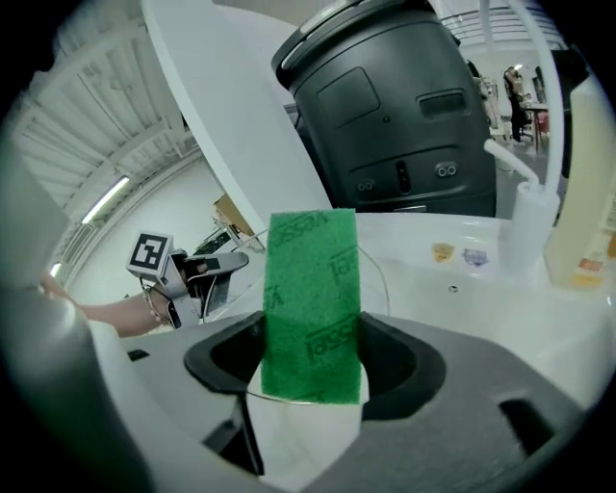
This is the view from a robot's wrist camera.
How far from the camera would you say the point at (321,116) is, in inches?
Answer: approximately 14 in
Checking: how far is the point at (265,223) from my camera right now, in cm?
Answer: approximately 37 cm
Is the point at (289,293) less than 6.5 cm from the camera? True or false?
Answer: false
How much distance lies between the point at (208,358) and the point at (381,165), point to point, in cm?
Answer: approximately 47 cm
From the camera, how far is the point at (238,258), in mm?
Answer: approximately 234 mm
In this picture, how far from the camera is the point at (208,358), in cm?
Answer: approximately 4 cm
